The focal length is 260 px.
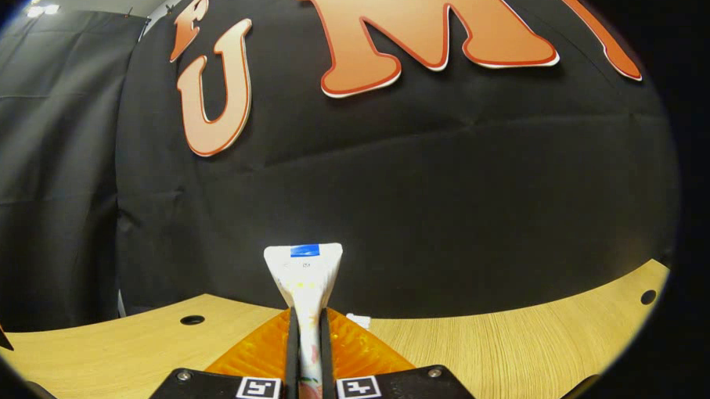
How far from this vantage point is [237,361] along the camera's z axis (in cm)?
7.0

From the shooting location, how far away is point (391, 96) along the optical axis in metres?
0.308

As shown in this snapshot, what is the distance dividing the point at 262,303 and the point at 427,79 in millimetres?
542

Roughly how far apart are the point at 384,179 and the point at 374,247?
0.110 m

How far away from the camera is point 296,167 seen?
381mm

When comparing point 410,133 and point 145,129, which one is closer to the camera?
point 410,133

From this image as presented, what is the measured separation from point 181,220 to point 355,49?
23.53 inches

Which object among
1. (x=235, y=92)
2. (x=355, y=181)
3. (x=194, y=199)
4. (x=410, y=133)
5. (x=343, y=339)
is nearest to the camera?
(x=343, y=339)

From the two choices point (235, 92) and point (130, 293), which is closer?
point (235, 92)

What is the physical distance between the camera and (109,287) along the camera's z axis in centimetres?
46.3

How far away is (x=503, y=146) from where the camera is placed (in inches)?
10.52

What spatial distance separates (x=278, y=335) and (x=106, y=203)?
814 millimetres

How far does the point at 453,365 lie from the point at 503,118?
0.328 m

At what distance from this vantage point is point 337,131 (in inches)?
13.64

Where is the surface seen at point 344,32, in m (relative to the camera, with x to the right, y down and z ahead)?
(-0.001, -0.289, 0.306)

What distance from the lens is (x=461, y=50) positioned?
256 mm

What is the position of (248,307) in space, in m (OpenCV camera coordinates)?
(-0.215, 0.264, 0.452)

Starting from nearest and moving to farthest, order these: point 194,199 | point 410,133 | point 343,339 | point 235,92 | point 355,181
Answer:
1. point 343,339
2. point 410,133
3. point 355,181
4. point 235,92
5. point 194,199

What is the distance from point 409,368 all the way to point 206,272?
610 mm

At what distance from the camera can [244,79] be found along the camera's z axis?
1.289ft

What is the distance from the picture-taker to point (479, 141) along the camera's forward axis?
27.9 cm

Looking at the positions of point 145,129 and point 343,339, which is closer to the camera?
point 343,339

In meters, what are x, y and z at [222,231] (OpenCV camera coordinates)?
(-0.276, 0.079, 0.473)
